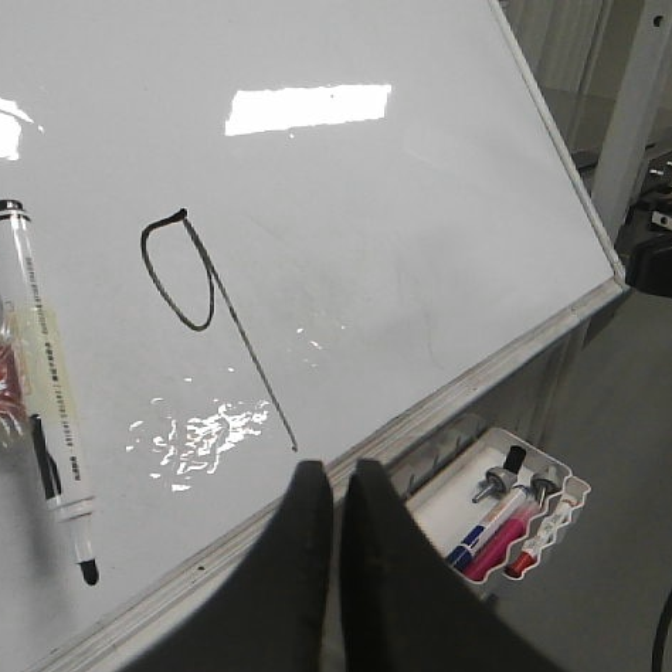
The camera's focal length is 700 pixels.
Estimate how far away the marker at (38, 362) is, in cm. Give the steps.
Actual size ≈ 14.0 cm
Edge pixels: (4, 201), (86, 583)
Apparent size = sqrt((86 - 4)^2 + (583 - 201)^2) = 391 px
Distance from the camera = focal length * actual size / apparent size = 700 * 14.0 / 391 = 25.1 cm
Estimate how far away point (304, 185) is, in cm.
41.3
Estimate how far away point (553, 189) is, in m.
0.681
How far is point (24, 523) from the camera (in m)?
0.249
